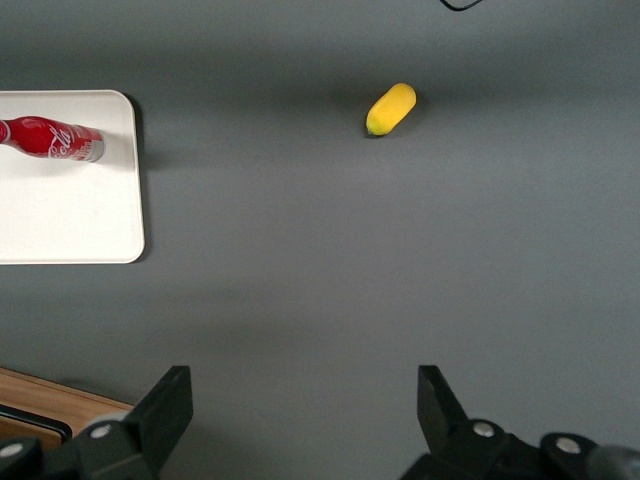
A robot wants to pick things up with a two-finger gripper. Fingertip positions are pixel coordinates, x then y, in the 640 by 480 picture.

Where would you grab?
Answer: [[374, 96], [403, 127]]

